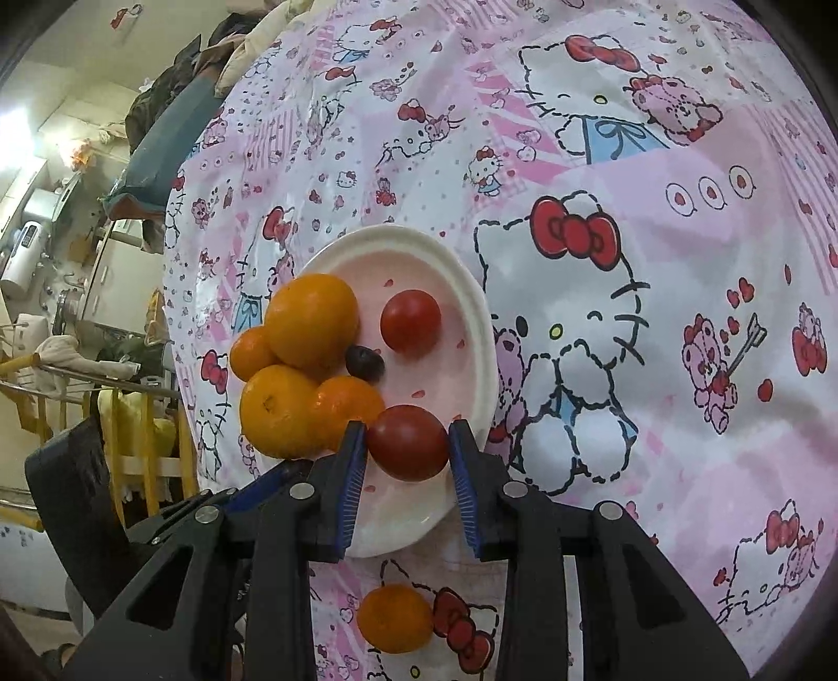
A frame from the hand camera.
Question: Which lies at a shorter distance from the camera: the mandarin at 275,405 or the pink Hello Kitty cloth?
Answer: The pink Hello Kitty cloth.

Question: Does the width of the red tomato at 406,440 exceed 0.07 meters? (Y/N)
Answer: N

Question: Which is closest to the camera between the plate and the red tomato at 406,440?
Answer: Closer: the red tomato

